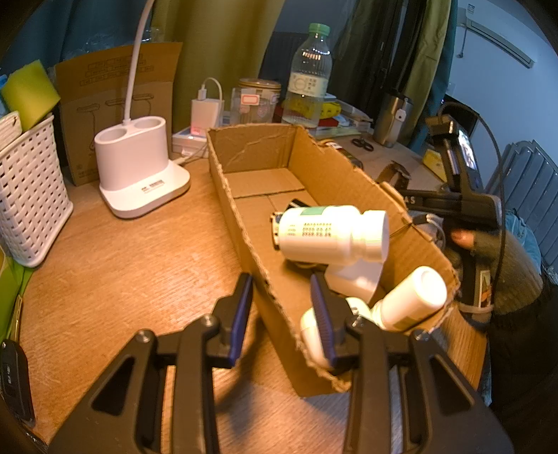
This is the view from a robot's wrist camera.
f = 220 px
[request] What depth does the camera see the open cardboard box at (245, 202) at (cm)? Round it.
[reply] 23
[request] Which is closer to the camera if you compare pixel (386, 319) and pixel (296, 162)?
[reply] pixel (386, 319)
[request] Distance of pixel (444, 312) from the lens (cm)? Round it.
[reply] 9
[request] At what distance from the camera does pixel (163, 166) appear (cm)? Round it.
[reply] 23
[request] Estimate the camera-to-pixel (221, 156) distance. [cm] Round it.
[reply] 25
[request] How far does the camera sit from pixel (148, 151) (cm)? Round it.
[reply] 20
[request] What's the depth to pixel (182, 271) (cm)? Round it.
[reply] 16
